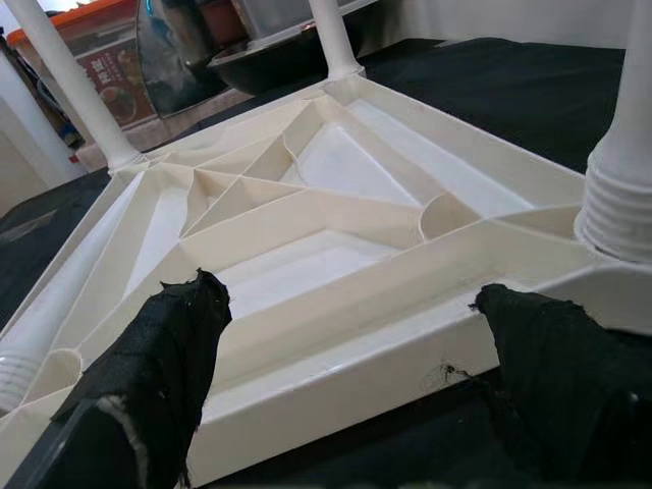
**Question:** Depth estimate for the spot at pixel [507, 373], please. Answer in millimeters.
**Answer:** That's 92 mm.

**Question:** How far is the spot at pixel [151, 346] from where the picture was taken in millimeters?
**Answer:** The spot at pixel [151, 346] sits about 66 mm away.

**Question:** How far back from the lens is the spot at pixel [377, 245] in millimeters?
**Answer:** Estimated at 242 mm.

